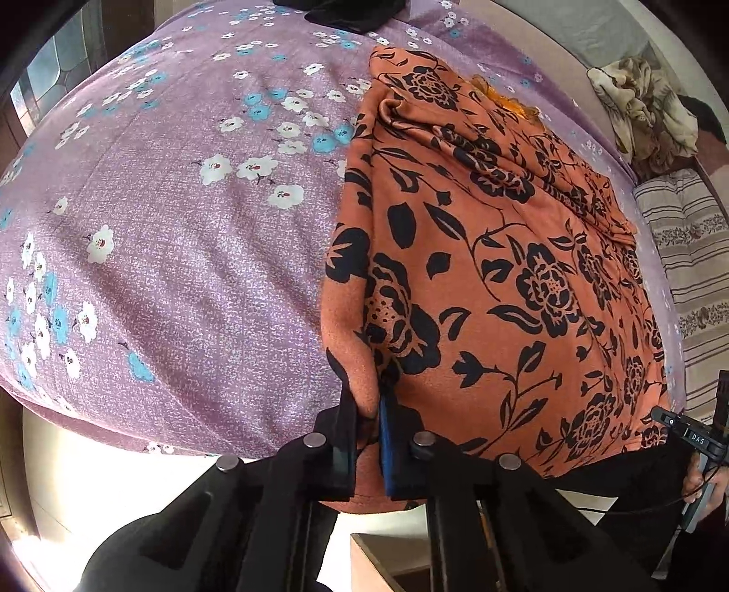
how far apart the surface at <480, 262> and the surface at <231, 216>
(Unit: cm) Digits only.
15.3

quick check: the surface at <548, 318> or the surface at <322, 268> closer to cam?
surface at <322, 268>

Tell me which of the surface at <472, 231> and the surface at <308, 301> sits nearer to the lens.
surface at <308, 301>

What distance is the surface at <179, 301> from the camera at? (Unit: cm) Digits only.
11.6

The surface at <231, 216> is how far from the camera? (Unit: cm) Digits only.
13.4

